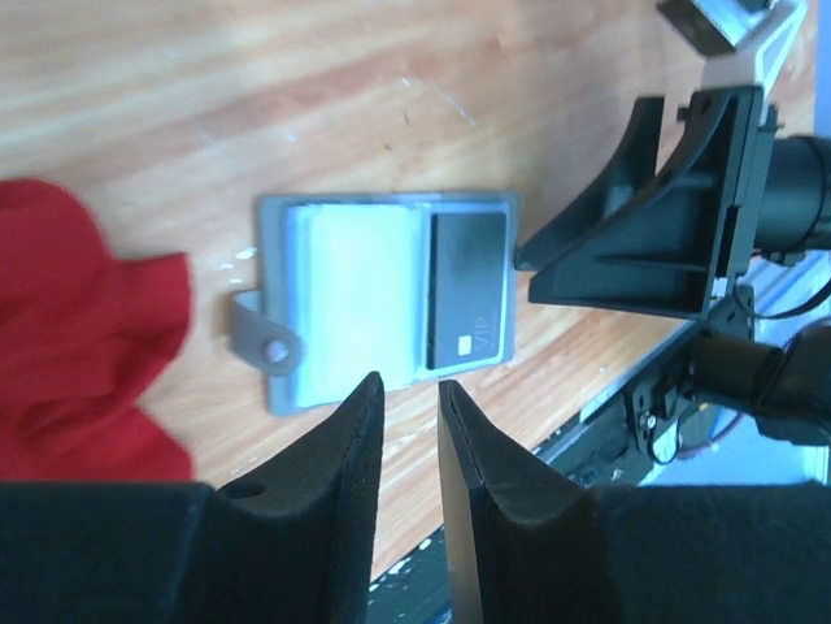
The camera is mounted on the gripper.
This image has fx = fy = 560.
Horizontal direction for moving the greyish credit card to the red cloth seen at (18, 332)? (left/right)
=> left
When the red cloth seen at (18, 332) is moved over to the greyish credit card, does it end up farther from the camera or closer to it?
=> farther
